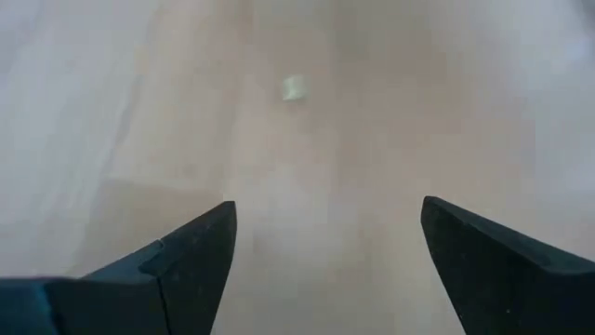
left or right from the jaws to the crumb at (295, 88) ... left
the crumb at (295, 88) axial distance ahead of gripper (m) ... 0.05
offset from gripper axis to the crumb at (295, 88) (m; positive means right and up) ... [-0.01, 0.04]
